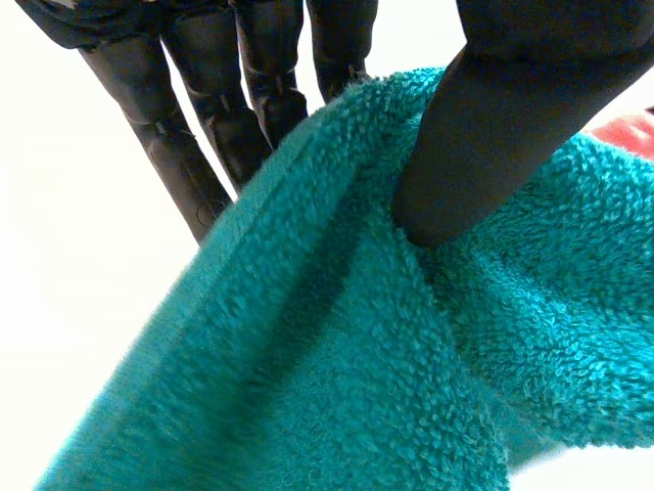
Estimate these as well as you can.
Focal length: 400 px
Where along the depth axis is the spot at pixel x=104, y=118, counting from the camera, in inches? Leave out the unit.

22.8

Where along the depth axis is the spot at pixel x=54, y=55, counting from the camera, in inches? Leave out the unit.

21.8

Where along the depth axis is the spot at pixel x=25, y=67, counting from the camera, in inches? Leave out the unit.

20.9

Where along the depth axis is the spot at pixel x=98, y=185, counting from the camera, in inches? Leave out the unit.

22.1

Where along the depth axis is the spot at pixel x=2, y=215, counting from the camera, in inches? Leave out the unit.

19.6

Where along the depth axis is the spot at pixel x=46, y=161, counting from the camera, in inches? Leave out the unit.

20.9

